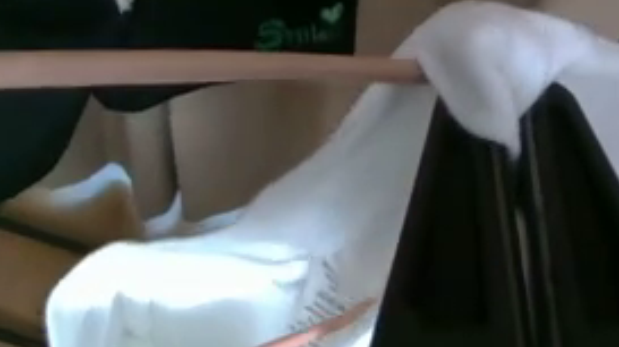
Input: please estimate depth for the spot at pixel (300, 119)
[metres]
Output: About 1.022 metres.
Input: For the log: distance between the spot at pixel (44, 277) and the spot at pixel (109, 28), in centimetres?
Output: About 83.3 centimetres apart.
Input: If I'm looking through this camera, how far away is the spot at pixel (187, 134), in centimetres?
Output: Approximately 108.4 centimetres.
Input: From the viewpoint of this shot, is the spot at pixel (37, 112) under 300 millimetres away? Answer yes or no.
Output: no
